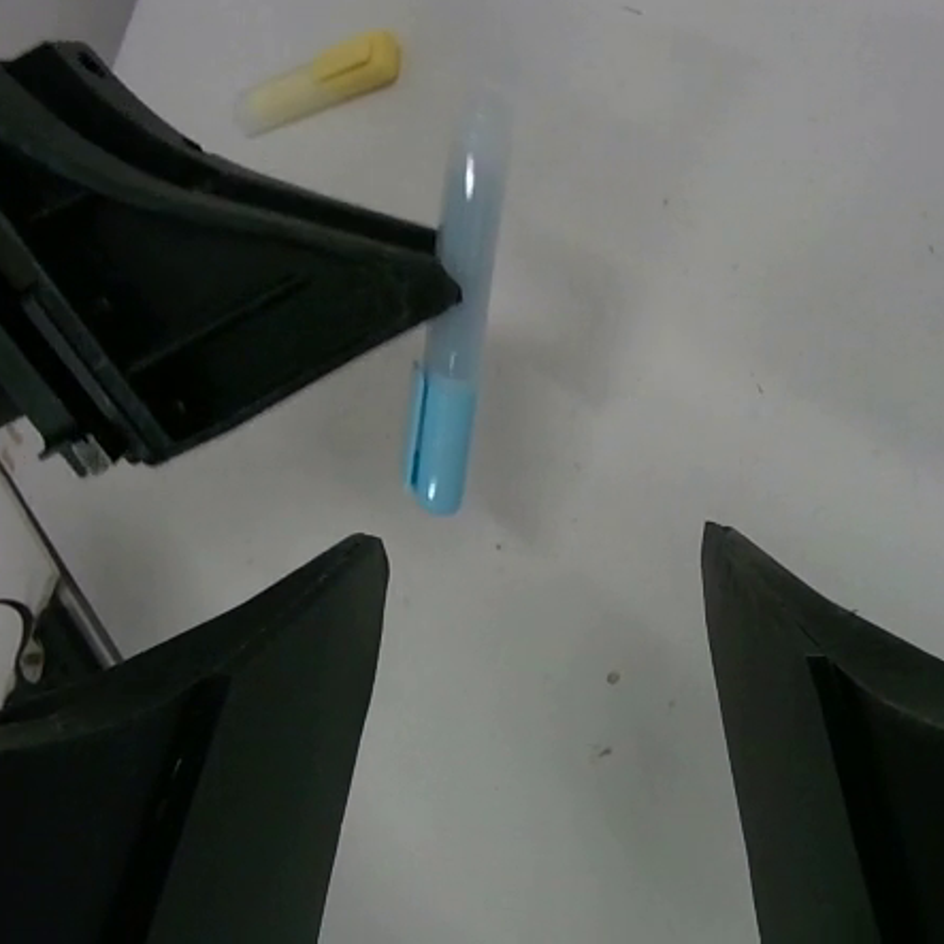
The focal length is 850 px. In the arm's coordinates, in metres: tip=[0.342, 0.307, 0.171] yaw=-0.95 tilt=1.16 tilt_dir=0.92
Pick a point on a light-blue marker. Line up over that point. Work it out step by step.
Light-blue marker: pixel (476, 171)
Going straight down, the gripper lands at: (812, 569)
Gap right in the picture ~ -0.039 m
Gap up in the picture ~ 0.095 m
Picture right, in the arm's axes = (cos(yaw), sin(yaw)) = (cos(-0.95), sin(-0.95)) = (0.582, -0.813)
Picture up, in the arm's axes = (-sin(yaw), cos(yaw)) = (0.813, 0.582)
Move = gap right * picture right + gap up * picture up = -0.039 * (0.582, -0.813) + 0.095 * (0.813, 0.582) = (0.055, 0.087) m
New position = tip + move = (0.342, 0.307) + (0.055, 0.087) = (0.397, 0.394) m
Length of the move = sqrt(0.055**2 + 0.087**2) = 0.103 m
Lined up before moving (within 0.02 m)? 0.103 >= 0.02, so no
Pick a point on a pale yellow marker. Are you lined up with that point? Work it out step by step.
Pale yellow marker: pixel (359, 64)
Going straight down, the gripper lands at: (812, 569)
Gap right in the picture ~ -0.191 m
Gap up in the picture ~ 0.237 m
Picture right, in the arm's axes = (cos(yaw), sin(yaw)) = (cos(-0.95), sin(-0.95)) = (0.582, -0.813)
Picture up, in the arm's axes = (-sin(yaw), cos(yaw)) = (0.813, 0.582)
Move = gap right * picture right + gap up * picture up = -0.191 * (0.582, -0.813) + 0.237 * (0.813, 0.582) = (0.082, 0.293) m
New position = tip + move = (0.342, 0.307) + (0.082, 0.293) = (0.424, 0.600) m
Length of the move = sqrt(0.082**2 + 0.293**2) = 0.304 m
Lined up (within 0.02 m)? 0.304 >= 0.02, so no
